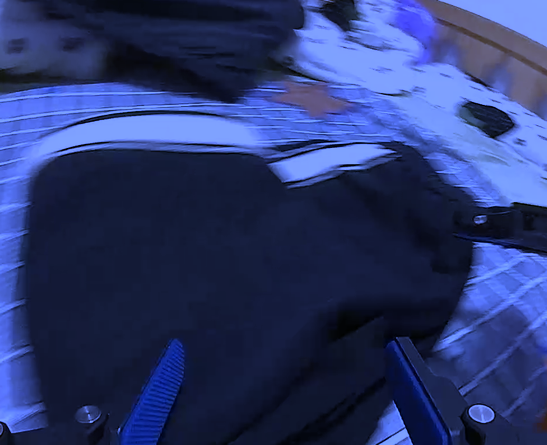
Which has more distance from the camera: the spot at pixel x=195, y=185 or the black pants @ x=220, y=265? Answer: spot at pixel x=195, y=185
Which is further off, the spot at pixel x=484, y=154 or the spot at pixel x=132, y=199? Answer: spot at pixel x=484, y=154
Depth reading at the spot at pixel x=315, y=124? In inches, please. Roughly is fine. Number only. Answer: 21
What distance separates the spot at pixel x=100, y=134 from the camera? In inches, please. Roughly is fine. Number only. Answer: 10
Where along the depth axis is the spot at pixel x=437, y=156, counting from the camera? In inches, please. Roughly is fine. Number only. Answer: 21
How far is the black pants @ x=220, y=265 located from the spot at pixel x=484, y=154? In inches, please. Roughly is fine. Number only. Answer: 29
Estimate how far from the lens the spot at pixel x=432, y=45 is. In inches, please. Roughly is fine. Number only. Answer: 51
